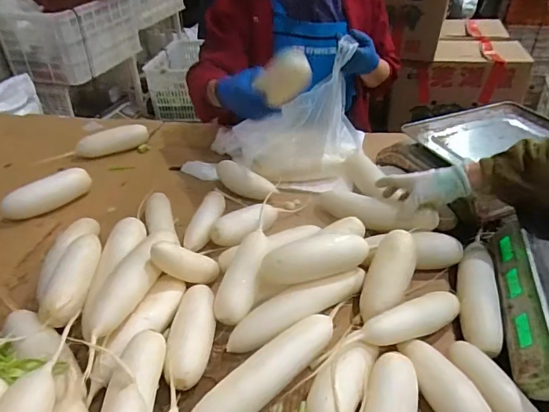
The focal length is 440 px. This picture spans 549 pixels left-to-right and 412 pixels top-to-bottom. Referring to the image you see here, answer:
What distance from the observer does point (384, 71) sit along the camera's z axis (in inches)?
46.39

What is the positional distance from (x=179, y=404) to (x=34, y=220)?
0.591m

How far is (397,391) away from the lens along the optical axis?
1.824ft

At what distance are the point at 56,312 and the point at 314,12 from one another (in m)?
0.926

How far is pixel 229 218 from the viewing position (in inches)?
32.83

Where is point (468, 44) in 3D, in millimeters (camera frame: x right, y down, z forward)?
(848, -706, 1906)

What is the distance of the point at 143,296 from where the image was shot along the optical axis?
677 mm

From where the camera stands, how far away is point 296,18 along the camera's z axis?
1135 mm

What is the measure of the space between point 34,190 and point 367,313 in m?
0.702

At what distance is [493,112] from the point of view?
1.043 meters

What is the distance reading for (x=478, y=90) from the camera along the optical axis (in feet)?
5.664

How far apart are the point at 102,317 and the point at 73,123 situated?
0.978 meters

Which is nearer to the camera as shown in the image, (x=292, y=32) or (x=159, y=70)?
(x=292, y=32)

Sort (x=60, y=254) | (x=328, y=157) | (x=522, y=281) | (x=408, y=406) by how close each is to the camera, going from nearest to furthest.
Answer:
(x=408, y=406)
(x=522, y=281)
(x=60, y=254)
(x=328, y=157)

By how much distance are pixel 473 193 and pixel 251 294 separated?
0.412 meters

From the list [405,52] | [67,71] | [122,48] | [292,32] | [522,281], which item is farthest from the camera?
[122,48]

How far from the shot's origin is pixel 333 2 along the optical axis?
1134mm

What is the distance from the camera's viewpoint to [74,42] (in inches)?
76.69

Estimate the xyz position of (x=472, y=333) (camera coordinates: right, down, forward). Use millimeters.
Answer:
(293, 189, 645)

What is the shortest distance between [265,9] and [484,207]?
706 mm

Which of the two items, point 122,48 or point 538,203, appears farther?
point 122,48

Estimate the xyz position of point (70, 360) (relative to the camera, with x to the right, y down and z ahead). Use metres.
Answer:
(-0.283, 0.214, 0.605)

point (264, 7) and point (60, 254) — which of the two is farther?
point (264, 7)
